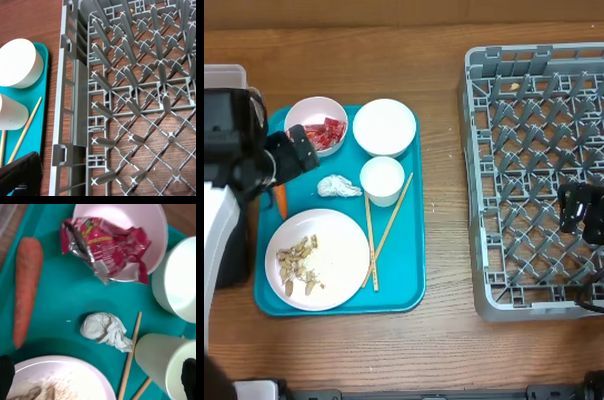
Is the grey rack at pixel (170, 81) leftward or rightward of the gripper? To reach the grey rack at pixel (170, 81), the hand has to go right.
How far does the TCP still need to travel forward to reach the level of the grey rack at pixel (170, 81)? To be level with the grey rack at pixel (170, 81), the gripper must still advance 238 millimeters.
